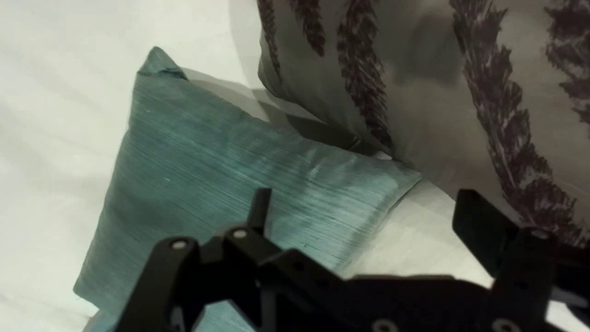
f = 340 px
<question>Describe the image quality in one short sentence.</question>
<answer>The image is somewhat soft and grainy, with dim lighting.</answer>
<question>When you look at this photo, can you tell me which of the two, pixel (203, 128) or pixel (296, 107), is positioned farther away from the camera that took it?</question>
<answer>Pixel (296, 107)</answer>
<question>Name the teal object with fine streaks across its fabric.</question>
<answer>A pillow</answer>
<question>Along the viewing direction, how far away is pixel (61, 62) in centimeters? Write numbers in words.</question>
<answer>Forty-four centimetres</answer>
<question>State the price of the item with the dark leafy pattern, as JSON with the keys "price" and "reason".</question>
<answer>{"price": null, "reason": "The photo doesn't show what it cost."}</answer>
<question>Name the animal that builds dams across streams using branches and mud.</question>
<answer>The beaver</answer>
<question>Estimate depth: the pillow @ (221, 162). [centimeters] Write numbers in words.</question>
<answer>Thirty-seven centimetres</answer>
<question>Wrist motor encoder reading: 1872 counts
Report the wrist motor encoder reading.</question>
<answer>1872 counts</answer>
